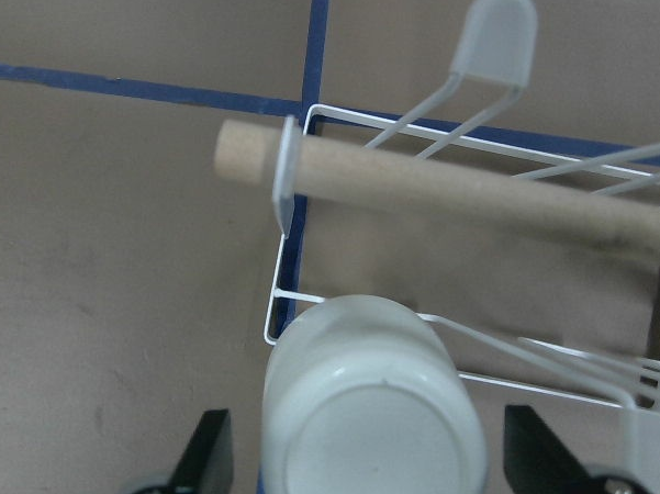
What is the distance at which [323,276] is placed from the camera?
28.3 centimetres

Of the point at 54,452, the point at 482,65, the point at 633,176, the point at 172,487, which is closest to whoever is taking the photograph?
the point at 172,487

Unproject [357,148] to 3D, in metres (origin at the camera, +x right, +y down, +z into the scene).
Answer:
(0.006, -0.022, 0.113)

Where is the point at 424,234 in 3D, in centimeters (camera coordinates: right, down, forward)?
(5.3, -0.7, 28.8)

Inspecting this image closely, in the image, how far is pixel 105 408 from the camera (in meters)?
0.274

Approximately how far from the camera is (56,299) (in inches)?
10.84

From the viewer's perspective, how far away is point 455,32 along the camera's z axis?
29.6cm

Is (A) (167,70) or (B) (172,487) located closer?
(B) (172,487)

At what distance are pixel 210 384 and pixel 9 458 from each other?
11.2 cm

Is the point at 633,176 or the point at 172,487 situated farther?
the point at 633,176

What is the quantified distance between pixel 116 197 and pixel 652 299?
30.8cm

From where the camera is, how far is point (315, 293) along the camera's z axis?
0.283 metres

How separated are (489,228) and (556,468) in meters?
0.056

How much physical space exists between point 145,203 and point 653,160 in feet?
0.961

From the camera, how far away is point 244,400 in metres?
0.278

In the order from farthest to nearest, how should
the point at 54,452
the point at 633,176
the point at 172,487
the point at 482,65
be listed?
1. the point at 633,176
2. the point at 54,452
3. the point at 482,65
4. the point at 172,487

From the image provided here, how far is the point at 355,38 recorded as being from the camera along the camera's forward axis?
0.959 feet

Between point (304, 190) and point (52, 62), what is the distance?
24.3 centimetres

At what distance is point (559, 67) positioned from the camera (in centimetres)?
29.8

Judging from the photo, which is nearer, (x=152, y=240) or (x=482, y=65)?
(x=482, y=65)

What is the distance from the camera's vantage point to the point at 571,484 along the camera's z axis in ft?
0.364

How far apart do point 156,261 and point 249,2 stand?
15.6 centimetres

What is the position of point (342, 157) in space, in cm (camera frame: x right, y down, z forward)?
(0.3, -1.9, 11.1)
